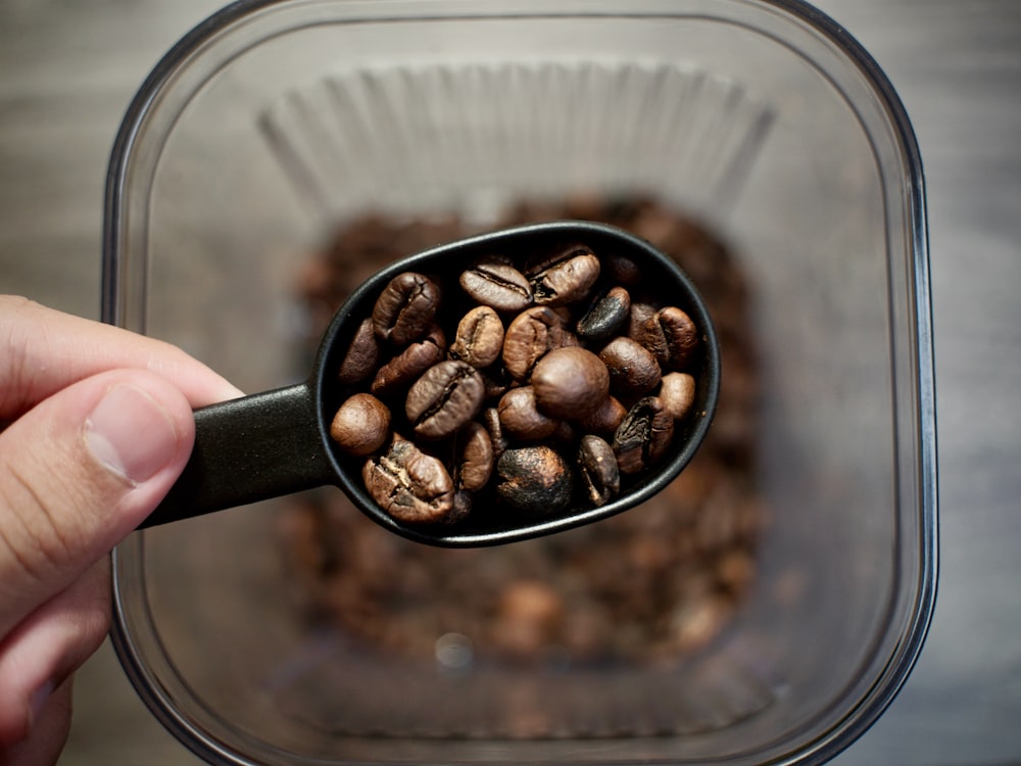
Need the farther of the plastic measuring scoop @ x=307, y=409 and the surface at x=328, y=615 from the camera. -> the surface at x=328, y=615
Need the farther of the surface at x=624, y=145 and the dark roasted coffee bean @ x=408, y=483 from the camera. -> the surface at x=624, y=145
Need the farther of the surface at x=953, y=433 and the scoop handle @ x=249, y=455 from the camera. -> the surface at x=953, y=433
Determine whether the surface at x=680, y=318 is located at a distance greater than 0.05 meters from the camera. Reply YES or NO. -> YES
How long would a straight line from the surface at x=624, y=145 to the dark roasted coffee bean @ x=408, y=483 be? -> about 87 millimeters
